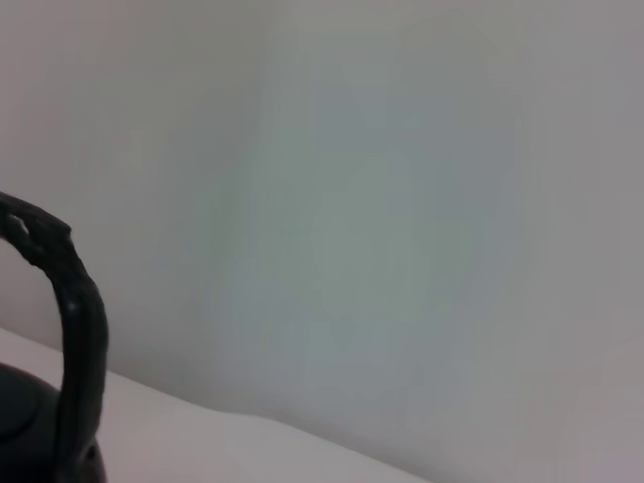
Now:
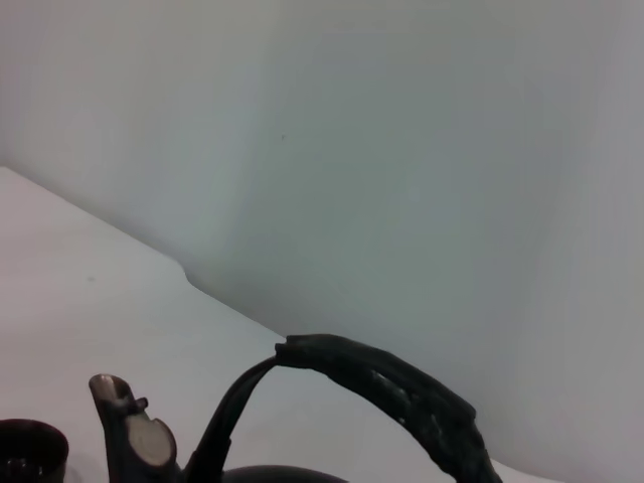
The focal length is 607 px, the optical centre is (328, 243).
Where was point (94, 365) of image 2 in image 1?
out of view
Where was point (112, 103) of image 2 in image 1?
out of view
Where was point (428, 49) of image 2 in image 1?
[131, 44]
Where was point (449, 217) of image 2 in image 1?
[159, 195]
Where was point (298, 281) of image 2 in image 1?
[16, 276]
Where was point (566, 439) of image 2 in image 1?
[268, 383]
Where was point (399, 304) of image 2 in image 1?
[119, 283]
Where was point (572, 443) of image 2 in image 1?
[273, 386]
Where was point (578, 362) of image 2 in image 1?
[272, 311]
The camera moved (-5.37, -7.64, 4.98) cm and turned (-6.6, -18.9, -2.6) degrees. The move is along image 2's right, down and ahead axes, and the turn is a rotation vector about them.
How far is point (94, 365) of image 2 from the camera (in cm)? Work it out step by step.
In image 1: out of view, so can't triangulate
Depth by eye ≈ 41.4 cm
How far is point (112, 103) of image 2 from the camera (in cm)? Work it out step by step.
In image 1: out of view, so can't triangulate
Depth by eye ≈ 63.9 cm
